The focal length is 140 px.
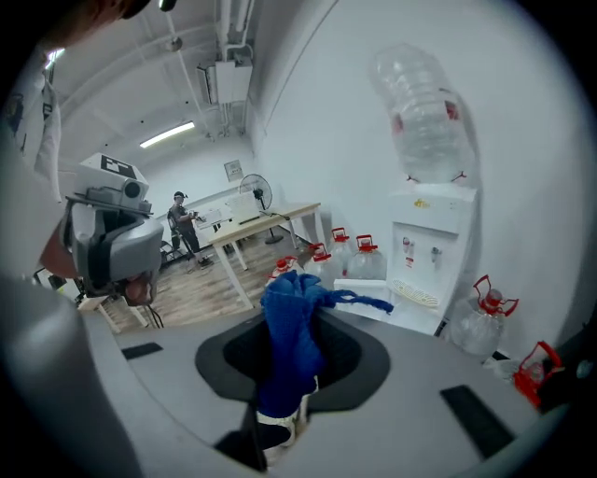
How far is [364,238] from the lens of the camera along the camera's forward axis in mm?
976

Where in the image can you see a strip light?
(169, 133)

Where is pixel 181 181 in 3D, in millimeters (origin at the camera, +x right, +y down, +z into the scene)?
(-3403, -1620, 3257)

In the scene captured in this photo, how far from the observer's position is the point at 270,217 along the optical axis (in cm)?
123.1

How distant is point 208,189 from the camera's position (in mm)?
3622

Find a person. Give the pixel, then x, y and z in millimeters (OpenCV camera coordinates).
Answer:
(179, 219), at (-2369, -344, 2318)

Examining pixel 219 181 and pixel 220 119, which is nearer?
pixel 220 119

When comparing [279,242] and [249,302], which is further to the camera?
[279,242]

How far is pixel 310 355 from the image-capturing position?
0.072m

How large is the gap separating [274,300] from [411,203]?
527 mm

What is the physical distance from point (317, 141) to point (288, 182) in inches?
41.78

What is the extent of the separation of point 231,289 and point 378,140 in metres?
2.098

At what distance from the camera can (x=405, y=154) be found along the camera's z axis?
40.1 cm

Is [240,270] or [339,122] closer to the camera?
[339,122]

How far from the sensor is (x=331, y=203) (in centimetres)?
135.5

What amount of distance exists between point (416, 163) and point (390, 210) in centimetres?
20.2

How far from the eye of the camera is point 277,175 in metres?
2.492

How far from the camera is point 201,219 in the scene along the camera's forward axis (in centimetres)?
270.9

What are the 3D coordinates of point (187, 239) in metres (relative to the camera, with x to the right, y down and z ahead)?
(-2.325, 0.052, 2.532)
